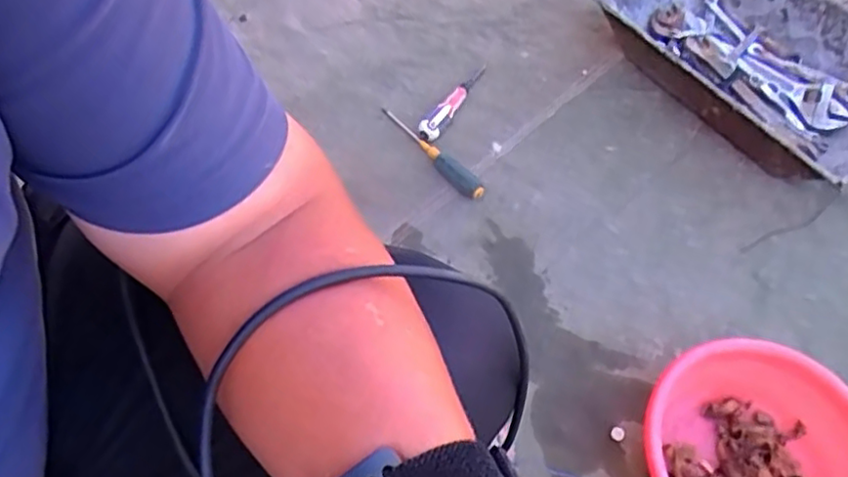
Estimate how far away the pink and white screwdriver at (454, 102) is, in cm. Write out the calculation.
Edge pixels: (485, 65), (426, 141)
Real size parallel to the image plane ≈ 16.6 cm
Size in the image = √((485 - 426)² + (141 - 65)²) = 96 px
Focal length ≈ 650 px
Distance = focal length · real size / size in the image = 650 · 16.6 / 96 = 112.4 cm
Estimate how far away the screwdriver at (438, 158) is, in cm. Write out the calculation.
Edge pixels: (382, 107), (481, 197)
Real size parallel to the image plane ≈ 21.8 cm
Size in the image = √((481 - 382)² + (197 - 107)²) = 134 px
Distance = focal length · real size / size in the image = 650 · 21.8 / 134 = 105.7 cm
